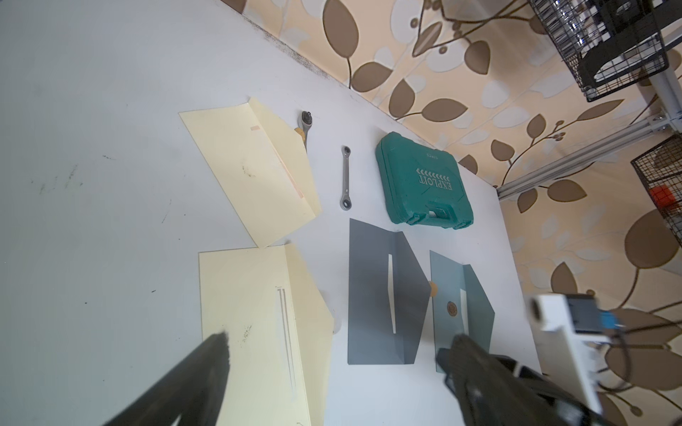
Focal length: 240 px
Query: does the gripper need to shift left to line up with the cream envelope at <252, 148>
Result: yes
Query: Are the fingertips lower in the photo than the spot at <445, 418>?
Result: No.
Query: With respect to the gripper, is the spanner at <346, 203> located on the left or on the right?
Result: The answer is right.
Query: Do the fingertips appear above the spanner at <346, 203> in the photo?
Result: No.
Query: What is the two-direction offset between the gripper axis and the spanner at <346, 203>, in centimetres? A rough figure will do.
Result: It's 1 cm to the right and 10 cm down.
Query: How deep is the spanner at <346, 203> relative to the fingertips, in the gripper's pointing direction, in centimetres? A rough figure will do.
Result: 35 cm or so.
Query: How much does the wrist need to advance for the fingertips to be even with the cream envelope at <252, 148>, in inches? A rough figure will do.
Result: Roughly 13 in ahead of the tips.
